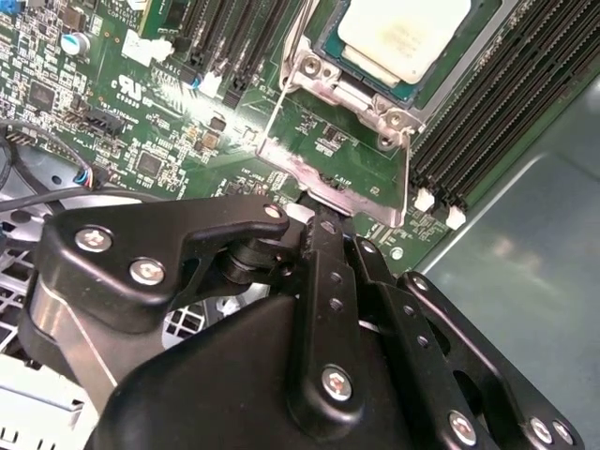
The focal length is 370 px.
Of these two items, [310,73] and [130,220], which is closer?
[130,220]

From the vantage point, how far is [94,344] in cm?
6.2

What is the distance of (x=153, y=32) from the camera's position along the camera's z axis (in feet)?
0.455

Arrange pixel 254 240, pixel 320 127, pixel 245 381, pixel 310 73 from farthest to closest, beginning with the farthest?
pixel 320 127
pixel 310 73
pixel 254 240
pixel 245 381

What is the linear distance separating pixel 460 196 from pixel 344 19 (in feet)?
0.342

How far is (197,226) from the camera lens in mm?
90

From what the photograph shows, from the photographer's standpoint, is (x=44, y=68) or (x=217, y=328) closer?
(x=217, y=328)

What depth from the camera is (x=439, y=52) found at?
0.512ft

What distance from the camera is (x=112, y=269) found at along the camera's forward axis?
6.6 centimetres

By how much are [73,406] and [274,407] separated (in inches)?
6.69

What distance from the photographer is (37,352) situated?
2.95 inches

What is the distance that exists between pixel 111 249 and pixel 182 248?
1.5 centimetres

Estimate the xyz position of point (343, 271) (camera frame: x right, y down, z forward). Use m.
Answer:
(0.012, 0.013, 0.098)

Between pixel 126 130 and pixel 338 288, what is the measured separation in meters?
0.152

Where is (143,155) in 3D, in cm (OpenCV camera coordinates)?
(-8.1, -3.6, 19.5)

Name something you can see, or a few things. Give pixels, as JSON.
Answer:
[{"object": "cpu cover", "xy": [287, 162]}]

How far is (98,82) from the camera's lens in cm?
17.6

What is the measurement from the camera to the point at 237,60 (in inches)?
6.53
